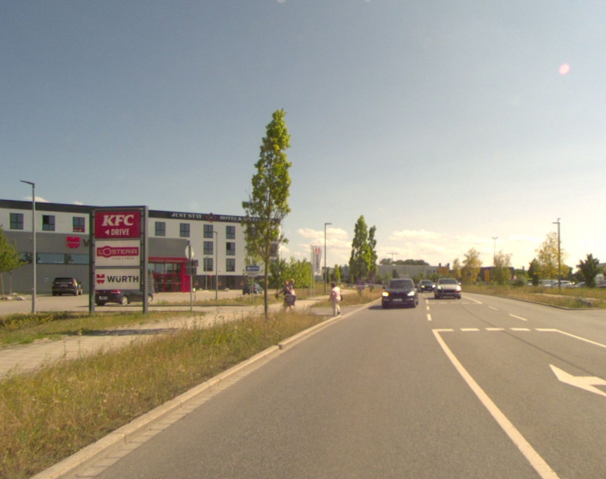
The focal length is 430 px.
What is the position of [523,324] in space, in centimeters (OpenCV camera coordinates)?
(801, 302, 1420)

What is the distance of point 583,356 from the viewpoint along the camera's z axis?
788 cm

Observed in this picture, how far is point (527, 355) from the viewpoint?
8.09 metres

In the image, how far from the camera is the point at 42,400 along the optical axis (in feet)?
20.6

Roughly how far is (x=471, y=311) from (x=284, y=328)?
1213 centimetres

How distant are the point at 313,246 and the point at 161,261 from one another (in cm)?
1960

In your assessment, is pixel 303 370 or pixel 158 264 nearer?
pixel 303 370

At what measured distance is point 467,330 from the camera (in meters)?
12.6

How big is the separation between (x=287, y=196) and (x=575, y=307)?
55.3ft

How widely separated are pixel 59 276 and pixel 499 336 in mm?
52276

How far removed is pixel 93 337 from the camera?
13.1 metres

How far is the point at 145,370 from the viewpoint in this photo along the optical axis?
7455mm

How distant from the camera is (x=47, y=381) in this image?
6.91 m

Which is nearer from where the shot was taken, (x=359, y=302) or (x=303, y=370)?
(x=303, y=370)

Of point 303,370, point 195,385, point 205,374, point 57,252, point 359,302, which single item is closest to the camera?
point 195,385

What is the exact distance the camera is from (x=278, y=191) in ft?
46.3

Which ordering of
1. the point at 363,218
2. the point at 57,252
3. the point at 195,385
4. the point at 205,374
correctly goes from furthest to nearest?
the point at 57,252 > the point at 363,218 > the point at 205,374 > the point at 195,385

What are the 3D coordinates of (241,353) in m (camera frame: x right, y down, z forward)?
(-1.14, 2.27, 8.73)

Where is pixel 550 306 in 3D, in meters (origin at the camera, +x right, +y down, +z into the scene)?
(14.68, 3.85, 23.03)

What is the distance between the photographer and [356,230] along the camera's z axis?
114 ft

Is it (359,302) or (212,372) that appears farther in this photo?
(359,302)

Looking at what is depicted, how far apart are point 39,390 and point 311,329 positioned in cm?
826

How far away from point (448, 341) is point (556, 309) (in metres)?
15.7
